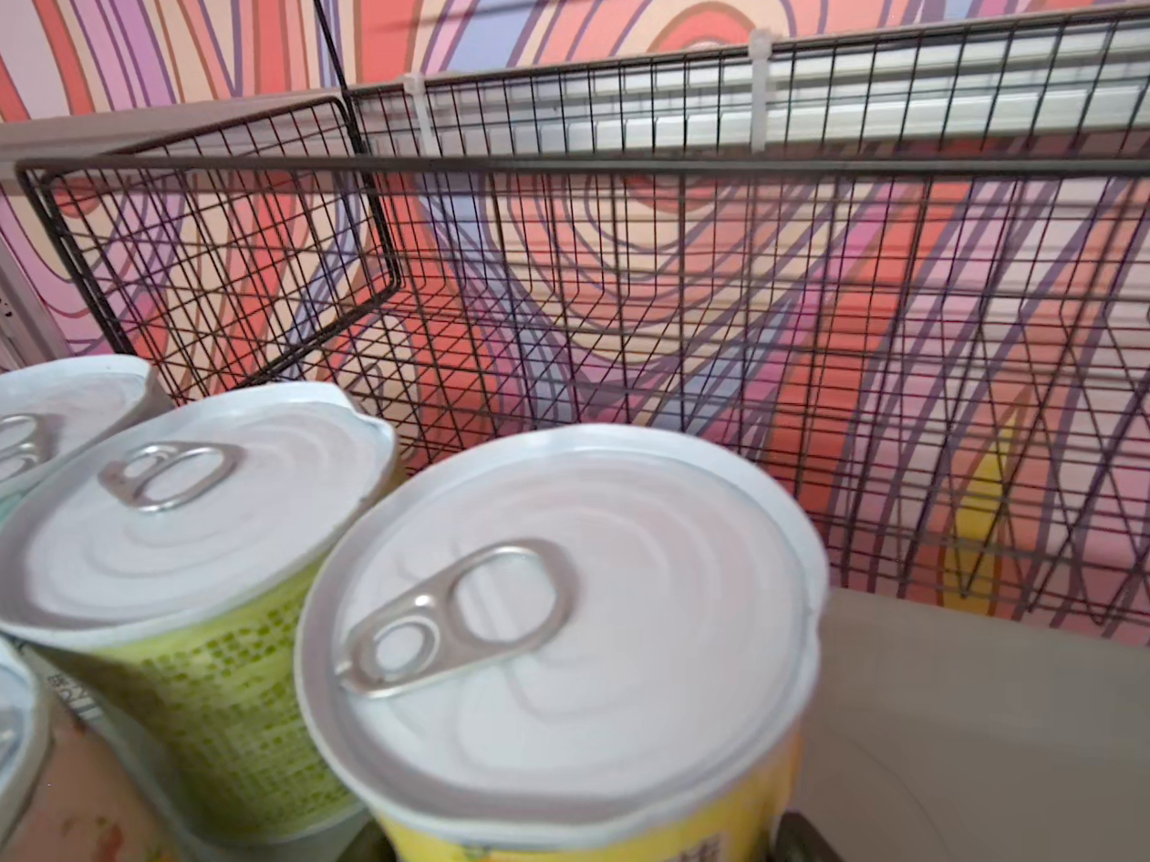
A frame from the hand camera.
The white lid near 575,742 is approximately 7.0 cm in width.
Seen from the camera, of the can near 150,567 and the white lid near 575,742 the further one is the can.
